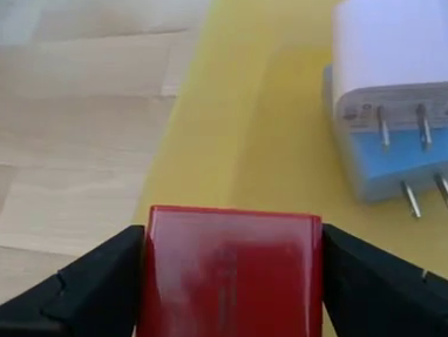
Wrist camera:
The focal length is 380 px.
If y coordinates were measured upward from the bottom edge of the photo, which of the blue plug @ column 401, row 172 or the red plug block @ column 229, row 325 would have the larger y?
The blue plug
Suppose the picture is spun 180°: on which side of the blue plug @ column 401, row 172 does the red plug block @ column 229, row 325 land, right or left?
Right
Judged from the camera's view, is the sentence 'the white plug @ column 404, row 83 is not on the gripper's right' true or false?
False
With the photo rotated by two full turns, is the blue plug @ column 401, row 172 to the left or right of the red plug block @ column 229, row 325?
Right
